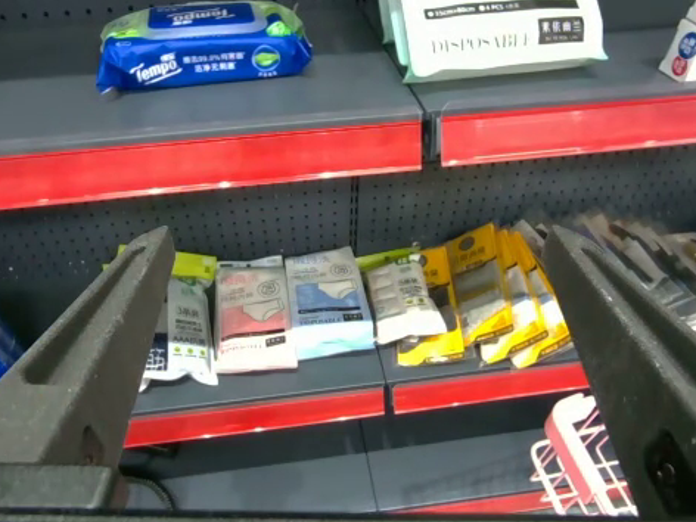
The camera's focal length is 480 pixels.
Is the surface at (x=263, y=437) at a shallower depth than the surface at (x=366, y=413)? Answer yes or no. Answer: No.
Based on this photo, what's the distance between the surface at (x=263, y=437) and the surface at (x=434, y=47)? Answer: 34.0 inches.
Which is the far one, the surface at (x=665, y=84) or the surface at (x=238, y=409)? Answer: The surface at (x=238, y=409).
